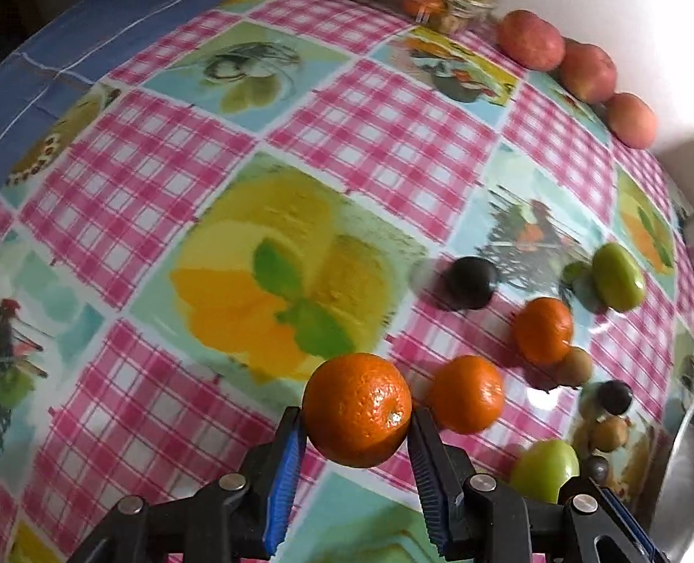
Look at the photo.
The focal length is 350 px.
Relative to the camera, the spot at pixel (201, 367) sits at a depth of 0.143 m.
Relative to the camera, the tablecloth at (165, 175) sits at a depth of 0.172 m.
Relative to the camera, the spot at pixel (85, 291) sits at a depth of 0.142 m.
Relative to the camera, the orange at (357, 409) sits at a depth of 0.099 m.
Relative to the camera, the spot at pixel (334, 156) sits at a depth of 0.195 m.
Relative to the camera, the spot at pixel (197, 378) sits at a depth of 0.140 m.
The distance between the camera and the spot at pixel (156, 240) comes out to 0.159 m.
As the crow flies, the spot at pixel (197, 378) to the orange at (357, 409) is 0.081 m.
